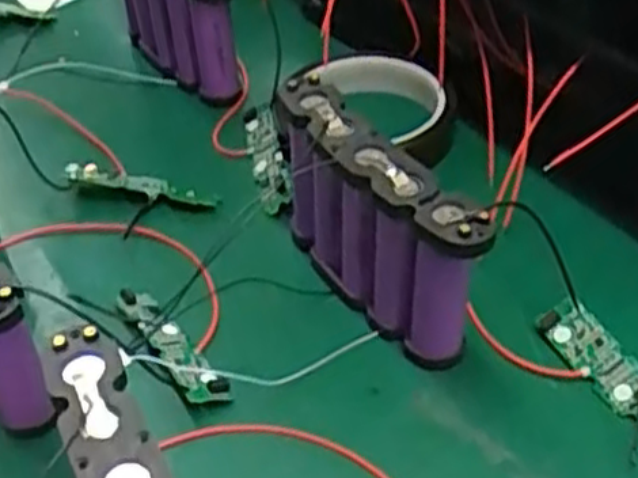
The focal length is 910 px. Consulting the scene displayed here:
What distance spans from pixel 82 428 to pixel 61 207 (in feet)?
0.770

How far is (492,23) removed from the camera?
1.449ft

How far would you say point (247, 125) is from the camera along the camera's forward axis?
0.493 m

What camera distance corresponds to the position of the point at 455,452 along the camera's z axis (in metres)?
0.344

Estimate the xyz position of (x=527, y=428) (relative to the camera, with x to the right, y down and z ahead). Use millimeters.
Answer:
(79, 72, 348)

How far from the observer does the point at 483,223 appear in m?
0.321

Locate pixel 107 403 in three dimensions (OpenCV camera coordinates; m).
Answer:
(-0.064, 0.050, 0.272)

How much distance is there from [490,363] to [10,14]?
0.425m

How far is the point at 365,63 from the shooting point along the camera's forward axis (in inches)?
19.70

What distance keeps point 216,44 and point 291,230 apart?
4.62 inches

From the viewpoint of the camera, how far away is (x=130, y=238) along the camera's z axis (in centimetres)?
44.0

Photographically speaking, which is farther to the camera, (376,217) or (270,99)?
(270,99)

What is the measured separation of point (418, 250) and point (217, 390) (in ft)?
0.320

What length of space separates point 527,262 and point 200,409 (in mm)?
156

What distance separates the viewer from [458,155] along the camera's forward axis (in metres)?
0.482

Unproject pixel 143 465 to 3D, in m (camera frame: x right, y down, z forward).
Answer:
(-0.050, 0.065, 0.257)

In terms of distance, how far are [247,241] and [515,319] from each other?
0.136m

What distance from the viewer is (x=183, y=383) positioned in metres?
0.353

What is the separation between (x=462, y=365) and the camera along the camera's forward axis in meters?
0.372

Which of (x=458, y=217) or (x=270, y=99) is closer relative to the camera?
(x=458, y=217)
